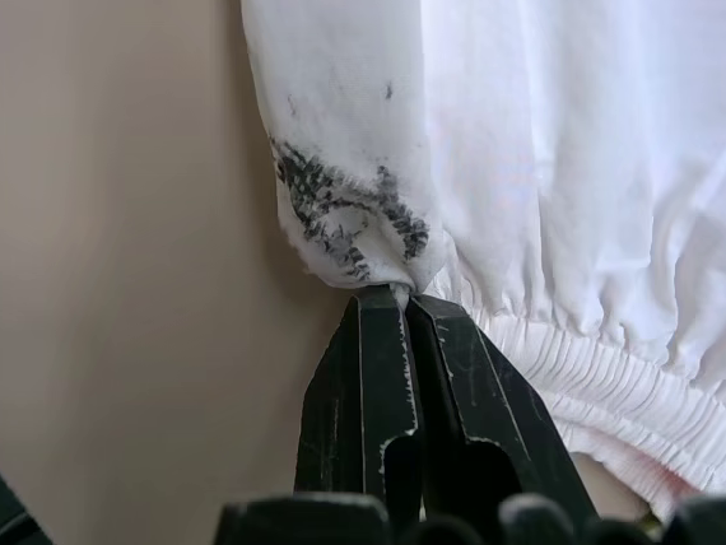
### If I'm looking through this camera, how far away is the spot at (595, 321)? A rough figure will do. Tell me briefly.
About 107 mm from the camera.

### Distance of the spot at (440, 336) from the lens? A rough figure will do. Tell me briefly.
Somewhere near 71 mm.

### closer to camera: the spot at (492, 159) or the spot at (320, 70)? Tell me briefly.
The spot at (320, 70) is in front.

### How far does the spot at (63, 105) lie from the point of view of this shot? A rough figure will do. Tell me briefly.
Estimated at 81 mm.

### Estimate how far from the lens the spot at (587, 49) is. A rough figure will do. Tell me briefly.
I'd estimate 97 mm.

